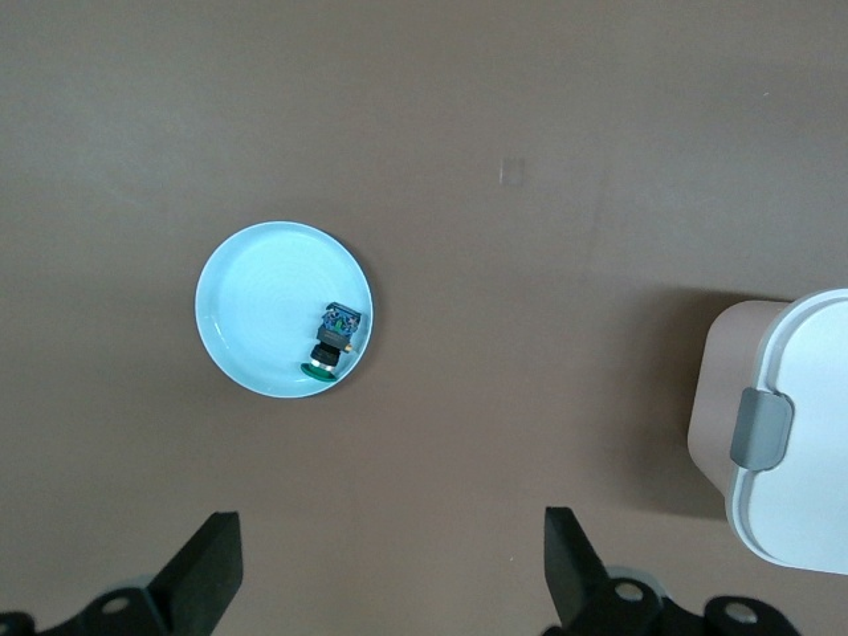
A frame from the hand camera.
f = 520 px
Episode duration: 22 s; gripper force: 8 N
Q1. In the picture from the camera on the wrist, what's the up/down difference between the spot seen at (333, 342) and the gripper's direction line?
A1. Up by 12 mm.

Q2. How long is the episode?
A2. 22 seconds

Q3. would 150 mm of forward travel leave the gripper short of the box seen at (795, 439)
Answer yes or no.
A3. Yes.

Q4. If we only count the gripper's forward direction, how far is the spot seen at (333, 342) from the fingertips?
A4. 359 mm.

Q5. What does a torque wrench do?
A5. It tightens a bolt or nut to a set torque.

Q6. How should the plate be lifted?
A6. Keep it level, gripping the rim.

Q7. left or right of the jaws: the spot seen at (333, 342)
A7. Left.

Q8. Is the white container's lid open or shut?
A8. The lid is shut.

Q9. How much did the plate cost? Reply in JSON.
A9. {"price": null, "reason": "can't tell from the photo"}

